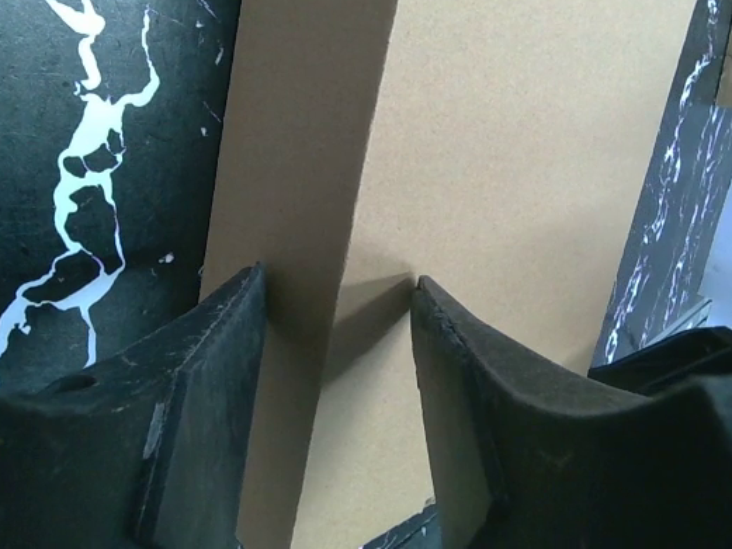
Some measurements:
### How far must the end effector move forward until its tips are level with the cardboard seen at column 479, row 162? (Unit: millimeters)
25

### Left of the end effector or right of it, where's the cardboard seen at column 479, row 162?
right

